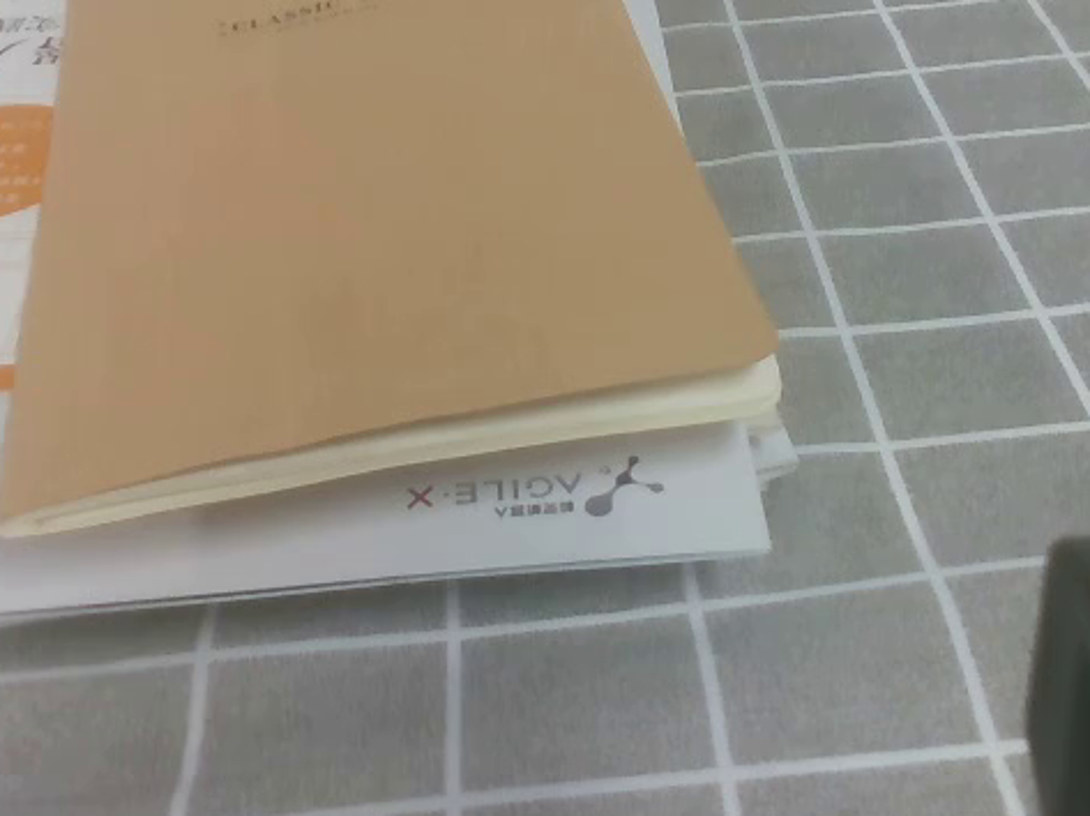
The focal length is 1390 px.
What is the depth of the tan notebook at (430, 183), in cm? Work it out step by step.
Real size ≈ 13.7 cm
Edge pixels: (36, 249), (679, 142)
Apparent size = √((679 - 36)² + (249 - 142)²) = 652 px
Distance from the camera = focal length × real size / apparent size = 1390 × 13.7 / 652 = 29.2 cm
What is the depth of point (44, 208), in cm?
30.5
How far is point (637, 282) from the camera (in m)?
0.27
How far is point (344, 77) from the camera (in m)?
0.33
